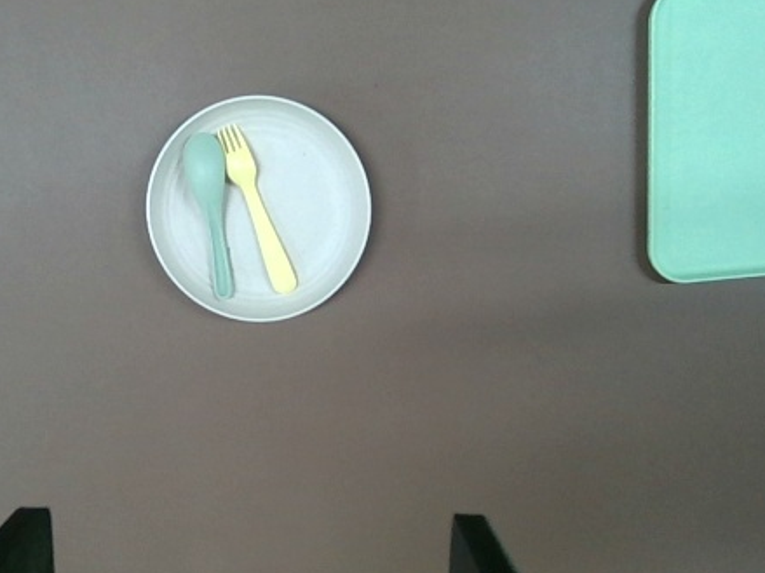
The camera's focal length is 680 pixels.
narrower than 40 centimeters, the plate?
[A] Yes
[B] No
A

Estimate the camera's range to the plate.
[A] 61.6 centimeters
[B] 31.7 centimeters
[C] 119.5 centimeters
A

